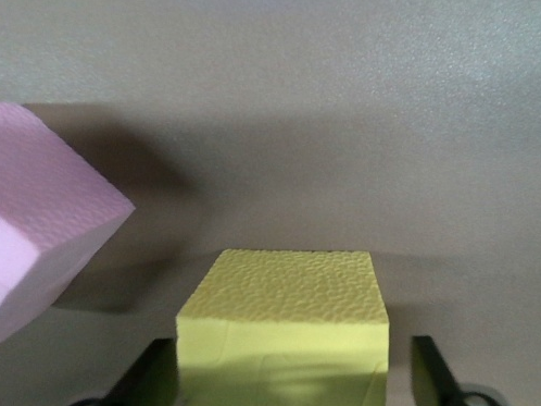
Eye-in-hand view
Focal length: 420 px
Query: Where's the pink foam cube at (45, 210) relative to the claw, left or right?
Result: left
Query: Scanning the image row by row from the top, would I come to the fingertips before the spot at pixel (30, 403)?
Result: yes
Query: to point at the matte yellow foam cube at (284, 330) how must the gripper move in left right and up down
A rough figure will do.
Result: left 0 millimetres, then up 27 millimetres
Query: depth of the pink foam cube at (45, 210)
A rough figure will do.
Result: 128 millimetres
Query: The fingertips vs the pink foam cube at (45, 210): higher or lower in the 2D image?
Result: lower
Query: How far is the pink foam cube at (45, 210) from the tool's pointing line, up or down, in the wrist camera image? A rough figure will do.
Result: up 58 millimetres
